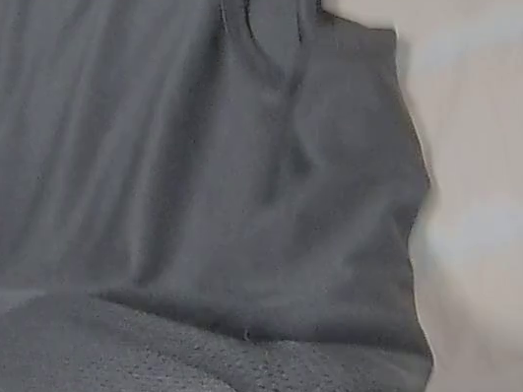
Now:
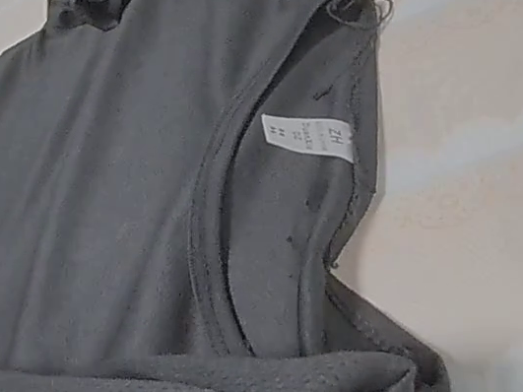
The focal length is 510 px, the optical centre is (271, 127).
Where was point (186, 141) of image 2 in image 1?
out of view
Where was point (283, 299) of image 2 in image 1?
[288, 13]
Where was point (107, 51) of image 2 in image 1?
out of view
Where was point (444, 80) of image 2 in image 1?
out of view
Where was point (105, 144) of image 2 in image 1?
out of view
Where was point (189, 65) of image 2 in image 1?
out of view
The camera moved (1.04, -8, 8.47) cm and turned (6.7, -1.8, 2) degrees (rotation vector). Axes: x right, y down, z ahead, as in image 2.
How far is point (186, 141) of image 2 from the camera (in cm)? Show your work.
Same point in image 1: out of view, so can't triangulate
Estimated depth ~ 21.7 cm
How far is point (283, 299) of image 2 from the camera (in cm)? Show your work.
Same point in image 1: (288, 13)
Lens distortion: small
With the camera's turn undone = (288, 13) rotated by (-6.7, 1.8, -2) degrees = (301, 73)
Shift in y = 73 - 299 = -226 px
Pixels from centre = 73 - 127 = -54 px
Depth = (focal length * move down - pixels from centre * move ahead) / shift = (510 * (-8) - (-54) * 8.47) / (-226) = (-4080 - (-457.38)) / (-226) = -3622.62 / (-226) = 16.0 cm
